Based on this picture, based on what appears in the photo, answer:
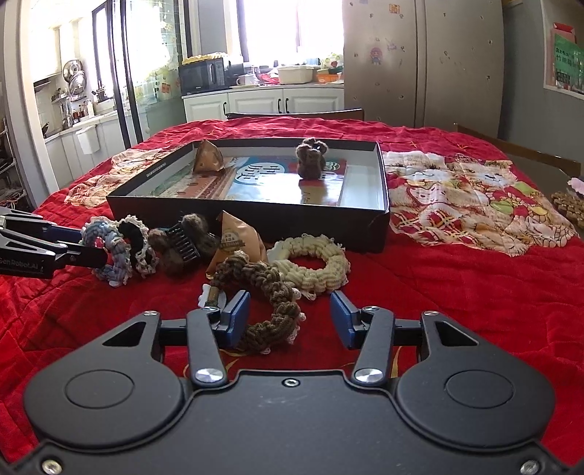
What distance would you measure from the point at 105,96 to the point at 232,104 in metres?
2.292

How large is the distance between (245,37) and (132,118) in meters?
1.248

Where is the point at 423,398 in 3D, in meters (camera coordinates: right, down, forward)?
(0.028, 0.035, 0.044)

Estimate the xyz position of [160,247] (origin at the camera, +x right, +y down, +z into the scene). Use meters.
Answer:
(-0.106, 0.014, 0.205)

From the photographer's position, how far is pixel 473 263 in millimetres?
203

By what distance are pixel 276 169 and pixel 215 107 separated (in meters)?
1.901

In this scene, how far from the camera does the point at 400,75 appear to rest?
117.0 centimetres

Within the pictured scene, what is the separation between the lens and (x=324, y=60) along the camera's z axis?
1762 millimetres

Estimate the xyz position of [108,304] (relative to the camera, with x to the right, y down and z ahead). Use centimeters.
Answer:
(-15.4, 6.3, 18.7)

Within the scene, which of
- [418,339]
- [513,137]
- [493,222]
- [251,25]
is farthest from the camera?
[251,25]

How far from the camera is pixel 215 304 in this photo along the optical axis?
17.9 cm

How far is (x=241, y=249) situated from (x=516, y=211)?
0.346 metres

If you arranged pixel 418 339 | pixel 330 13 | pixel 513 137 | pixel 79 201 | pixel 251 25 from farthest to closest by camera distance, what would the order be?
pixel 251 25
pixel 330 13
pixel 513 137
pixel 79 201
pixel 418 339

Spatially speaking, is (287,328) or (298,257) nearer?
(287,328)

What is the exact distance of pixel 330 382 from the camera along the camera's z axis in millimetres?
55

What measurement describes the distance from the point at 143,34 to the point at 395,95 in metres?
2.001

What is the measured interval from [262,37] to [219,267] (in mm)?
2511

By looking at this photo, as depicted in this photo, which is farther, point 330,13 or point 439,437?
point 330,13

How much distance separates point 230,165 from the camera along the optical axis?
1.367ft

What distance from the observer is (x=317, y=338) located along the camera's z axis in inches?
6.33

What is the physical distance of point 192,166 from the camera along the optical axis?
1.410 ft

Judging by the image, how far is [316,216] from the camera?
22.4 centimetres
